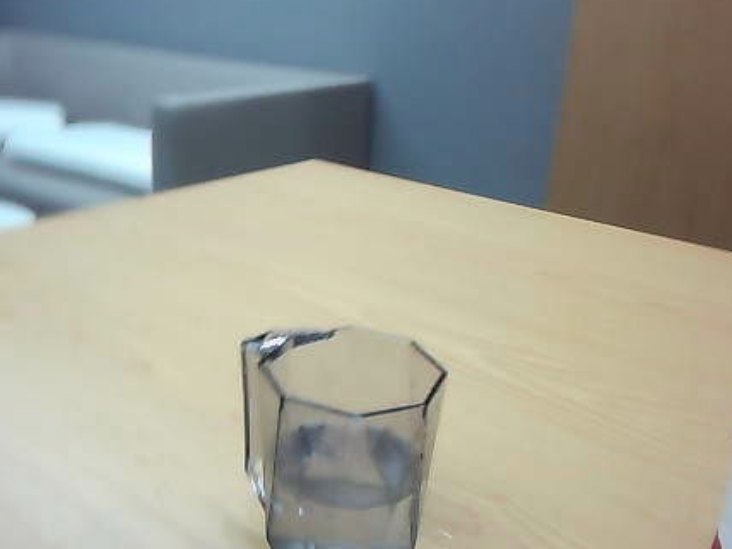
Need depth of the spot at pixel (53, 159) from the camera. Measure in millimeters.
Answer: The camera is 2195 mm from the spot at pixel (53, 159).
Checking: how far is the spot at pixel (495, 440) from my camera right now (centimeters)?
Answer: The depth is 48.5 cm.
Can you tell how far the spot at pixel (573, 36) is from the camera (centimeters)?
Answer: Estimated at 148.5 cm.
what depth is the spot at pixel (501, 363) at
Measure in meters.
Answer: Approximately 0.589 m.
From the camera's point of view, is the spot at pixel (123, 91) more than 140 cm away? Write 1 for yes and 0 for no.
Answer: 1
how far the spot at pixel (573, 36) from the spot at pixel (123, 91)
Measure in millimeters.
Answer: Roughly 1745 mm in a straight line.
